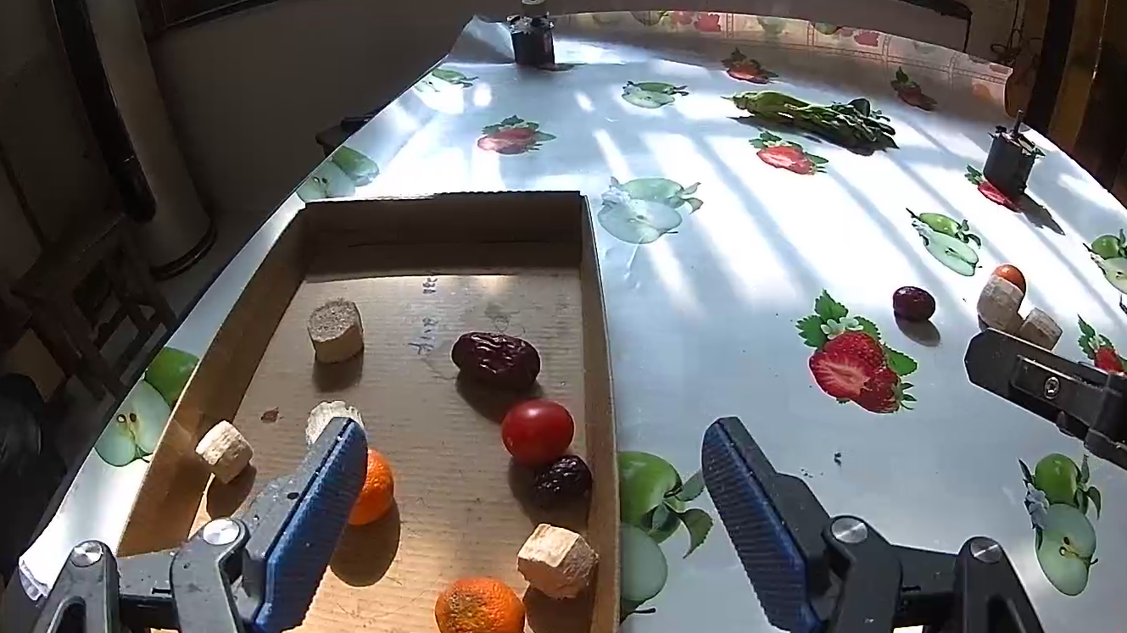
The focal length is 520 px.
### Point to the counter, then give the depth in inches. Write "absent" for anything that's not in the picture.
<750, 237>, 14 inches

### How much length does the wrinkled dark date seen at <496, 358> have? Write "absent" for anything that's not in the picture.
Around 2 inches long.

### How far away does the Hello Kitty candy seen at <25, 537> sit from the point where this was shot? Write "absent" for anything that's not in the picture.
absent

### Locate the cardboard tray with one point. Write "absent" for anything that's not in the picture.
<595, 305>

### At which pixel can you see a smaller dark fruit, and how far away, in inches? Write "absent" for anything that's not in the picture.
<561, 480>, 8 inches

